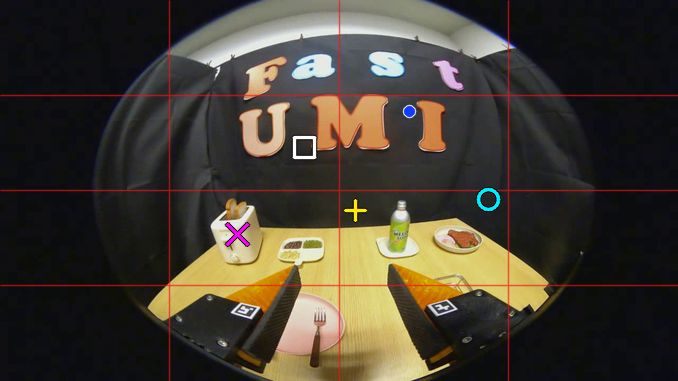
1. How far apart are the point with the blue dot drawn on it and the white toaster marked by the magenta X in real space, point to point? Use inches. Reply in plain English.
Best guess: 35.6 inches.
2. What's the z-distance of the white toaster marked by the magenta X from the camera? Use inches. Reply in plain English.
17.2 inches.
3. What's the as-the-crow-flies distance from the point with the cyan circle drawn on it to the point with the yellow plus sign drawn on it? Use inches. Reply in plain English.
It comes to 31.7 inches.
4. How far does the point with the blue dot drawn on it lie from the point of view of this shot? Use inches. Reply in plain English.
Depth: 27.1 inches.
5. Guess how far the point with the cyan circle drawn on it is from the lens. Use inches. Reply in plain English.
Roughly 30.2 inches.
